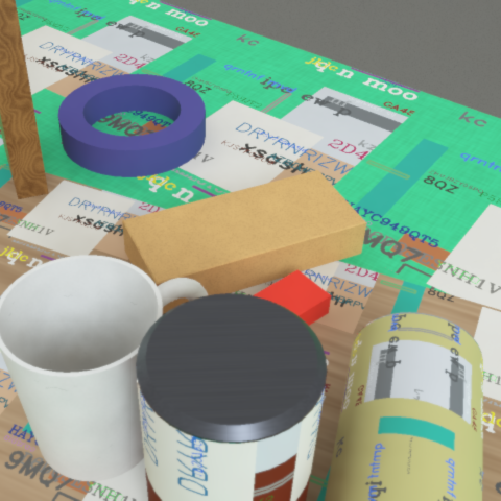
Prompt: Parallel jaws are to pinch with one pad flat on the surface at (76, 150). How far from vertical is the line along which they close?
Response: Roughly 90 deg.

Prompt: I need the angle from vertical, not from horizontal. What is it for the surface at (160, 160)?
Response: Roughly 0 deg.

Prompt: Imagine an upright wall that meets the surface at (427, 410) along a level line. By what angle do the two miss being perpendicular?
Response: Roughly 6 deg.

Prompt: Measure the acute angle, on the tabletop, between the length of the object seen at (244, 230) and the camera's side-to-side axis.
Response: Roughly 26 deg.

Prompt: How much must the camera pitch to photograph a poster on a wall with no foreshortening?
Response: Roughly 41 deg.

